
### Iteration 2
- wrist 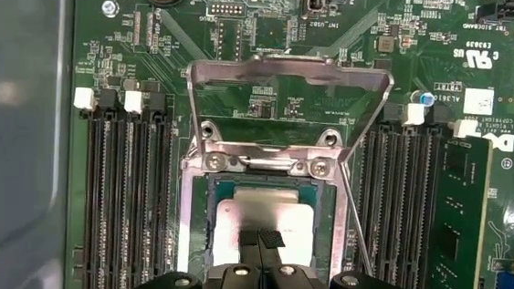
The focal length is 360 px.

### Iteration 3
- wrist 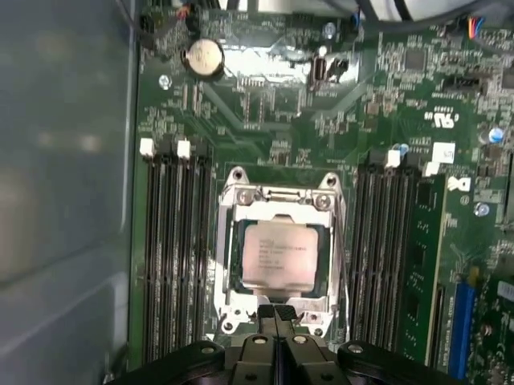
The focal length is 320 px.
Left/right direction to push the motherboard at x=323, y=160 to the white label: right.
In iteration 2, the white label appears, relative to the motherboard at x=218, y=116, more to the right.
